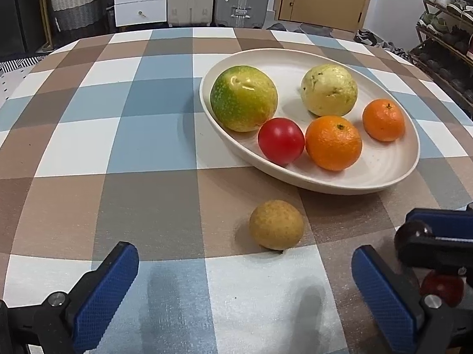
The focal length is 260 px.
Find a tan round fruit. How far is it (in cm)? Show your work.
Position in the image: (275, 224)
Edges: (252, 211), (300, 239)
Span in pixels = √((300 − 252)² + (239 − 211)²) = 56 px
Physical span ≈ 3.4 cm
Depth = focal length × physical span ÷ span in pixels = 260 × 3.4 ÷ 56 = 15.8 cm
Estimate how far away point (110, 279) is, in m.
0.084
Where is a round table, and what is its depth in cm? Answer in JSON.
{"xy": [150, 108], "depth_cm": 24.9}
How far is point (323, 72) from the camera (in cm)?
22.4
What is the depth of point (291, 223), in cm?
14.8
